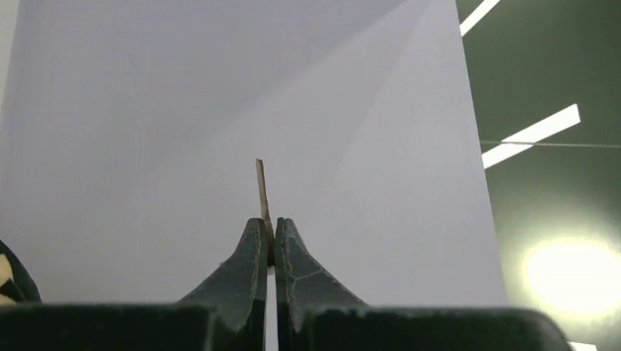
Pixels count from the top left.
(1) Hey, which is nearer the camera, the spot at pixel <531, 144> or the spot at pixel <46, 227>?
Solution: the spot at pixel <46, 227>
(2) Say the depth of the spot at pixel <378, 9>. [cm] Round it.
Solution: 98 cm
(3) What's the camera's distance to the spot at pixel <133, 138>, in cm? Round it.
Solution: 77 cm
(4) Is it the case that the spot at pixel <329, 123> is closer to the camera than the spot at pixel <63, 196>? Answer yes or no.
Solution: no
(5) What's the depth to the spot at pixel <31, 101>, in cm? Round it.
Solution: 74 cm
